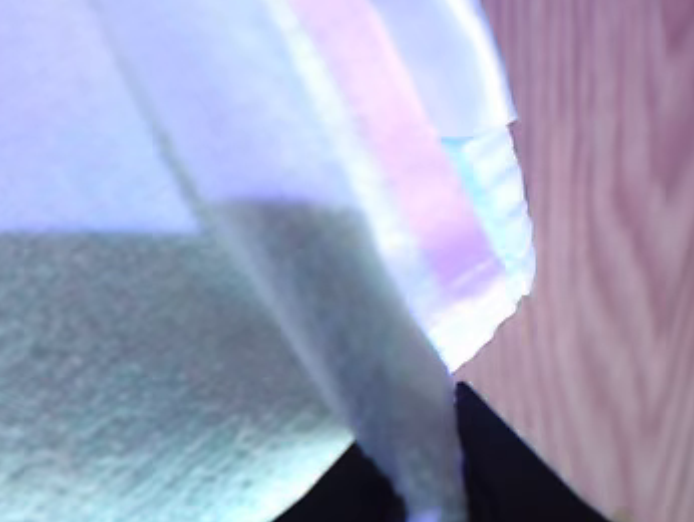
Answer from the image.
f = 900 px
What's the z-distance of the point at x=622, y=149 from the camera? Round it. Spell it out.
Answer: twenty-one centimetres
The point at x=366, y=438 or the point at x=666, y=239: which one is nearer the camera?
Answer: the point at x=366, y=438
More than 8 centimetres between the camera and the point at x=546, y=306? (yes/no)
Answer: yes
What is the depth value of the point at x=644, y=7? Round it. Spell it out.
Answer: twenty-one centimetres
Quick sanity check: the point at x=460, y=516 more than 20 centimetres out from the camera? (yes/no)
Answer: no
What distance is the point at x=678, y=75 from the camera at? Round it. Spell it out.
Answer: twenty-two centimetres
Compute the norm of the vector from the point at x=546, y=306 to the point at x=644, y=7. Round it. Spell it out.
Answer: eight centimetres
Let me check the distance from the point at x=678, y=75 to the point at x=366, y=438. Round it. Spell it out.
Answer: fifteen centimetres
